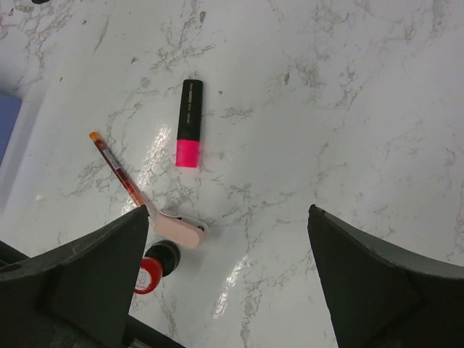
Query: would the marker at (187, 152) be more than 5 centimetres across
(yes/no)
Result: No.
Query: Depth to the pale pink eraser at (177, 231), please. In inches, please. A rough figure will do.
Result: Approximately 13 inches.
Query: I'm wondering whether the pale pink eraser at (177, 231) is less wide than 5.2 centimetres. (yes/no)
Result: Yes.
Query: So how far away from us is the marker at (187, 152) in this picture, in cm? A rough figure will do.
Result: Estimated at 34 centimetres.
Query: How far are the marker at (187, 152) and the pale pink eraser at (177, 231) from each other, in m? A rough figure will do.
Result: Approximately 0.09 metres.
